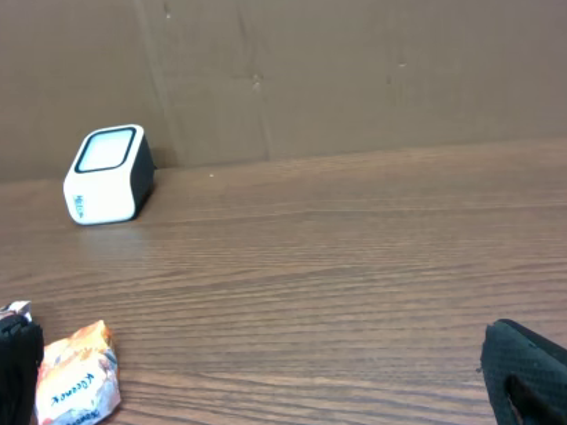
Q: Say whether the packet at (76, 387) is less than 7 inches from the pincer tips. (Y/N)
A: N
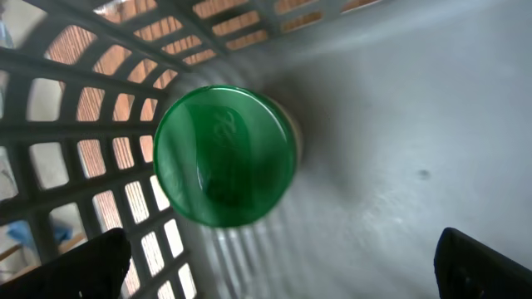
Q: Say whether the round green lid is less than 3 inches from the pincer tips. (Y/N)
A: Y
